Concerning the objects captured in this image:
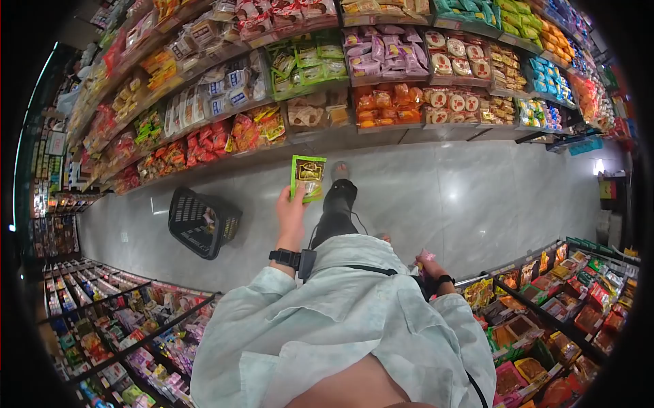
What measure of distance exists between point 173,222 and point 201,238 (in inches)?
10.12

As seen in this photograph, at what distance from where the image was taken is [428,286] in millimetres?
564

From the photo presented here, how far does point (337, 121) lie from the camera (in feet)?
2.921

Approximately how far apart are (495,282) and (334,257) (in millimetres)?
1372

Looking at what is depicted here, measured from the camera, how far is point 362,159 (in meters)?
1.412

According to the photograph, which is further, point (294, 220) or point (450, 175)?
point (450, 175)

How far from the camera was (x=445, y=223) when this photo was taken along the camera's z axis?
1309 millimetres

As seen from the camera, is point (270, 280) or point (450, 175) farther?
point (450, 175)

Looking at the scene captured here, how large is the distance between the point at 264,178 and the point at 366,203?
0.764 meters

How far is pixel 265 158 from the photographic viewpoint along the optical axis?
1.299 m

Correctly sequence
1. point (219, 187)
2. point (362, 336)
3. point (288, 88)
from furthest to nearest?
1. point (219, 187)
2. point (288, 88)
3. point (362, 336)

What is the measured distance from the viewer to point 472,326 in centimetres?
28.9

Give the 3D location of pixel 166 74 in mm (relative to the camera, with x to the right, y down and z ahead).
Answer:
(-695, -554, 564)

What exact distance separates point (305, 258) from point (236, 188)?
1.275 metres

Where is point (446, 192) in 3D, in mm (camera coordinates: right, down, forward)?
(844, -74, 1312)

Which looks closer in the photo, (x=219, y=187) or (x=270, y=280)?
(x=270, y=280)

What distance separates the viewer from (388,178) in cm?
139.3

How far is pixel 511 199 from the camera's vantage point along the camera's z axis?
45.75 inches

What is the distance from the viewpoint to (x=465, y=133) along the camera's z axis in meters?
1.088

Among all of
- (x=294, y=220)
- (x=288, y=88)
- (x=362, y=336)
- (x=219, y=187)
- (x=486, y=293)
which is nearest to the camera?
(x=362, y=336)

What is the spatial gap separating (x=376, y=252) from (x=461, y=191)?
113.2cm

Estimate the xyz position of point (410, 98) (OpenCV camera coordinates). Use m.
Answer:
(0.320, -0.405, 0.690)

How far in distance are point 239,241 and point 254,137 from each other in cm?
95.1
